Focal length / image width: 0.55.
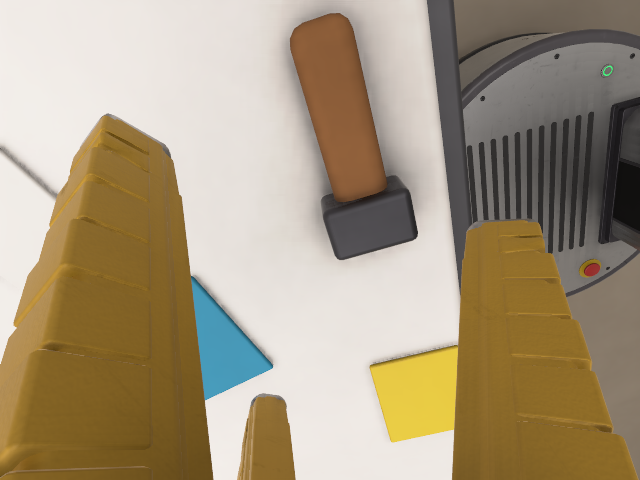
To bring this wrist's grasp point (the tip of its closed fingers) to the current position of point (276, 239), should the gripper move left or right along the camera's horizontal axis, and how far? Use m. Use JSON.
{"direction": "left", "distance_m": 0.020}

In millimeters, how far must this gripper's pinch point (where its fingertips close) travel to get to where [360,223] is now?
57

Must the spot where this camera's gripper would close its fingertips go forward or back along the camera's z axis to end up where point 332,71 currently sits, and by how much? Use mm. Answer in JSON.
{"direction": "forward", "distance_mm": 19}

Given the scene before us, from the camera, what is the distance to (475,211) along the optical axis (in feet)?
2.400

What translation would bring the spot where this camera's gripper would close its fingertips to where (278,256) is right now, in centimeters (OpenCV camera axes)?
(-1.9, -0.5, 8.4)

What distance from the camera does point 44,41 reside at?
163 millimetres

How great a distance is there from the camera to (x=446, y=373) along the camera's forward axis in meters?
0.265

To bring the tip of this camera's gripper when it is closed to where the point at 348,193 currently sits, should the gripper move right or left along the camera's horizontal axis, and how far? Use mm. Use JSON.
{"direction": "right", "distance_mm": 20}

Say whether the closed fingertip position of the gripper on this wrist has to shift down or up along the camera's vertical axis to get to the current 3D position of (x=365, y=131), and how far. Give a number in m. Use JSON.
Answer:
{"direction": "up", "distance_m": 0.065}

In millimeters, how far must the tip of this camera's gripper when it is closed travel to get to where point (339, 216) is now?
53

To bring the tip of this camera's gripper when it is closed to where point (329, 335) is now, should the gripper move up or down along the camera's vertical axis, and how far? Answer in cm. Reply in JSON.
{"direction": "down", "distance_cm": 5.0}

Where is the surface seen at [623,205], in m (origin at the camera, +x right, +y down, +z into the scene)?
(0.581, -0.066, 0.697)

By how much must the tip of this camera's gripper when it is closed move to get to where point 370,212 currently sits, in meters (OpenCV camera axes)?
(0.031, -0.028, 0.043)

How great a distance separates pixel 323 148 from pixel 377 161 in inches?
1.05

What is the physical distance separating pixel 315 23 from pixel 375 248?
105 millimetres

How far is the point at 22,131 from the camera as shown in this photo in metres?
0.180

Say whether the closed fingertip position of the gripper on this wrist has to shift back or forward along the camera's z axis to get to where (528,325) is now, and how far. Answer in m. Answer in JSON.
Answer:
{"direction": "back", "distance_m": 0.056}

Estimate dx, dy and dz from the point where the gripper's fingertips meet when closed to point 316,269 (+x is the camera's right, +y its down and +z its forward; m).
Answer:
(0.004, 0.003, 0.089)

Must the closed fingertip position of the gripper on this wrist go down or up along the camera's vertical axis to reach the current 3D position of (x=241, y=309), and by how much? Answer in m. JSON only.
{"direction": "down", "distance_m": 0.030}

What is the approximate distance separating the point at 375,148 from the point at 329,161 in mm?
23
